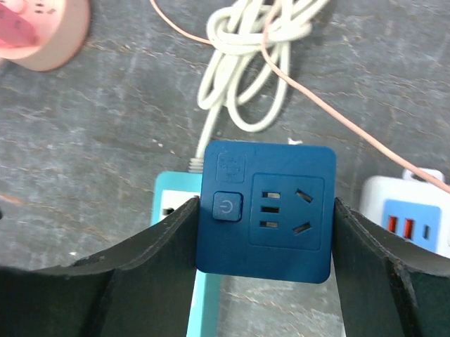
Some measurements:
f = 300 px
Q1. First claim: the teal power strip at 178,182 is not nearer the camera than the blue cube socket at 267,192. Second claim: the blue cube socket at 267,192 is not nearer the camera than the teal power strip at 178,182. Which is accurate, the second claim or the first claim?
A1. the first claim

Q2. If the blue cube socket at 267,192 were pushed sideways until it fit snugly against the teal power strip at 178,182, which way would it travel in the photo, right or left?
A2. left

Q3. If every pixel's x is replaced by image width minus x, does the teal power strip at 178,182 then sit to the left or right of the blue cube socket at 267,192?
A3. right

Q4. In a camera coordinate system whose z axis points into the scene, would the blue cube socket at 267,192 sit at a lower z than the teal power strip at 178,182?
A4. yes

